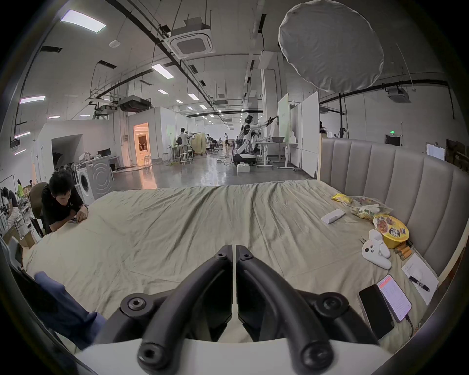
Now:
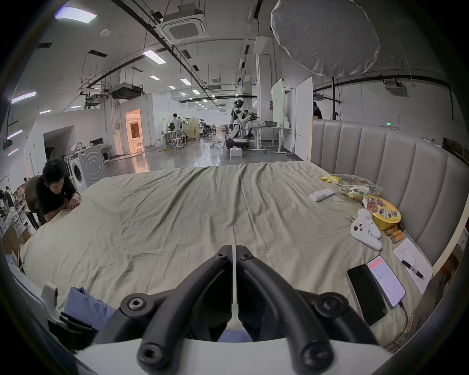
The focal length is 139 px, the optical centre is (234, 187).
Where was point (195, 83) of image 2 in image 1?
[202, 98]
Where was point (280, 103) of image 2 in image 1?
[286, 118]
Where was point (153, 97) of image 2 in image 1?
[161, 111]
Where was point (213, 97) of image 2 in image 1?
[220, 112]
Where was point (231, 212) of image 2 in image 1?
[246, 237]
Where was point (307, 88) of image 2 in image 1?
[312, 103]
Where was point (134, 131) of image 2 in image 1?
[141, 144]
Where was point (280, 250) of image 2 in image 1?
[296, 276]
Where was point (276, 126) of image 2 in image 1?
[282, 141]
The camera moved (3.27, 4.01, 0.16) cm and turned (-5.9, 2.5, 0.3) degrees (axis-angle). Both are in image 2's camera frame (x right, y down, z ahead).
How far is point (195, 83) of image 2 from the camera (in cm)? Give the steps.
Same point in image 1: (202, 98)
Lens distortion: too large to triangulate
Depth by eye ≈ 580.4 cm
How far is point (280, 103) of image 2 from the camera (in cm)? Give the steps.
Same point in image 1: (286, 118)
Lens distortion: too large to triangulate
Depth by eye ≈ 330.2 cm
